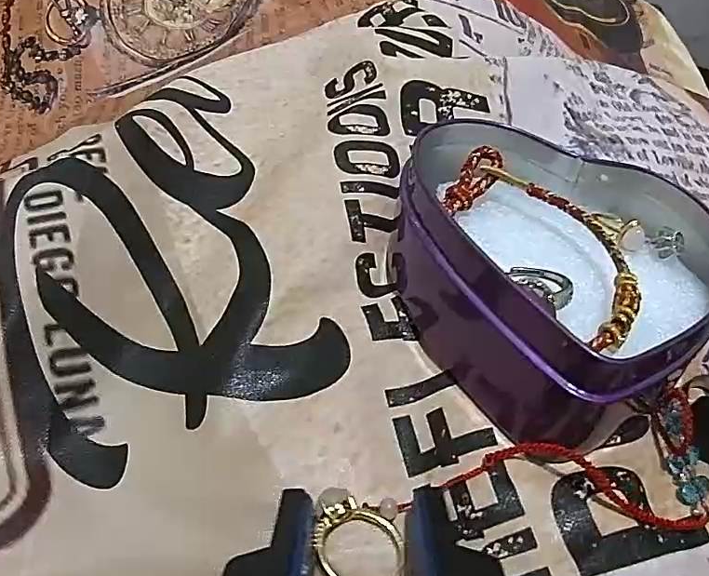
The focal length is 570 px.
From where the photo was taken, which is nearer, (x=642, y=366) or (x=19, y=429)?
(x=642, y=366)

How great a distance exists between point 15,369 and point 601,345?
0.147m

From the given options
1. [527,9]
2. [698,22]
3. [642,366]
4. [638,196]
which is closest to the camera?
[642,366]

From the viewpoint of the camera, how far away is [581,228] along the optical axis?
15.5 cm

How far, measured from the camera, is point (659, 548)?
105 mm

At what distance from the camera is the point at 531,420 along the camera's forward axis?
0.399 feet

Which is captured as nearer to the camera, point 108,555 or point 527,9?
point 108,555

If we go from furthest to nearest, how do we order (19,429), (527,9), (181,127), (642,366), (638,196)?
(527,9), (181,127), (638,196), (19,429), (642,366)

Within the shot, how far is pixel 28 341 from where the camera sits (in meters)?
0.138

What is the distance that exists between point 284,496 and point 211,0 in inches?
16.36

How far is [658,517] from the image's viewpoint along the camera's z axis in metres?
0.110

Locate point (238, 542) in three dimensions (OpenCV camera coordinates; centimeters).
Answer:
(-2.6, 5.5, 11.4)

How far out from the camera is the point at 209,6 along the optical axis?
1.328 ft

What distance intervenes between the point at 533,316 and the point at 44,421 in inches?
4.90

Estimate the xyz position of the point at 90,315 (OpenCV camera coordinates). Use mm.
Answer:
(-77, 6, 154)

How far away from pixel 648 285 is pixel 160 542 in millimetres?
139

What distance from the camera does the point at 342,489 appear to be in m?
0.122

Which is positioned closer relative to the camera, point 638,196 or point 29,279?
point 29,279

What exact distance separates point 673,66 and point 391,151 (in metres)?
0.533

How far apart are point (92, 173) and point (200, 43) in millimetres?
258

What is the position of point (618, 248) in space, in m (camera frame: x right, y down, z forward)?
(0.070, -0.012, 0.142)

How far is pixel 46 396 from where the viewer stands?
13.6cm

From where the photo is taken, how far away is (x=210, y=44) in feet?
1.257
